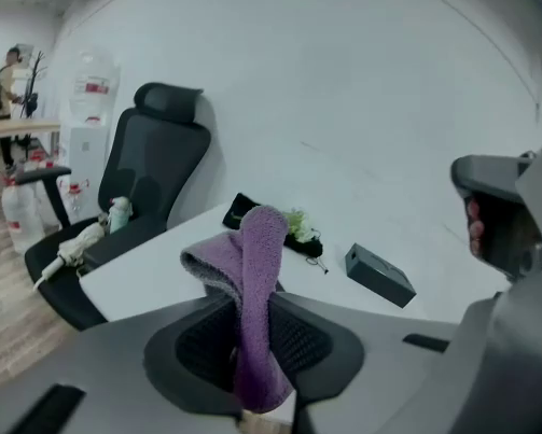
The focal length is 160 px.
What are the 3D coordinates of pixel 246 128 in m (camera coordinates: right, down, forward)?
(-0.093, -0.358, 0.604)

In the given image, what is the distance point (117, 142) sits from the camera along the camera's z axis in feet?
1.781

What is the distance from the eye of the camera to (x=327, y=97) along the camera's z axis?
0.518 m

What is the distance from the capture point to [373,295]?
18.02 inches

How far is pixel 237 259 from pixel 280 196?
22.49 inches

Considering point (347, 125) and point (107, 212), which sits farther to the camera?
point (107, 212)

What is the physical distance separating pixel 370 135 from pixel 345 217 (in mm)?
326

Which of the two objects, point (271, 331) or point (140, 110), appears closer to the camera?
point (271, 331)

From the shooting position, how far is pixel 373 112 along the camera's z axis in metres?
0.502

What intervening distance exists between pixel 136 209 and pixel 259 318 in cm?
77.6

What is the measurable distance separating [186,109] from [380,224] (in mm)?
915

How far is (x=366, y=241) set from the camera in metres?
0.646

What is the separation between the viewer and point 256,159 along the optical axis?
634 millimetres

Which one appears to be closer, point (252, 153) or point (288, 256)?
point (288, 256)

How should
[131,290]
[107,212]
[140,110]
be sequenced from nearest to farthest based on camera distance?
1. [131,290]
2. [140,110]
3. [107,212]

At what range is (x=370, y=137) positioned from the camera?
0.533 metres

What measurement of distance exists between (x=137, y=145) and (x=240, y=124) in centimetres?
49.1

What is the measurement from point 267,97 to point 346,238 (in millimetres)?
649

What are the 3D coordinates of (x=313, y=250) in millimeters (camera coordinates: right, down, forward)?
(128, 101, 488)

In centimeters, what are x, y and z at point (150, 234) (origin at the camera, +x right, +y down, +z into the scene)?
(-30.9, 4.6, 35.0)

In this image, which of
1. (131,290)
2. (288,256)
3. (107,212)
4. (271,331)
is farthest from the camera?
(107,212)

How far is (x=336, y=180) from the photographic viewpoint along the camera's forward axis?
0.603 m

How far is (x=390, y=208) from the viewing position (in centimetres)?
59.1
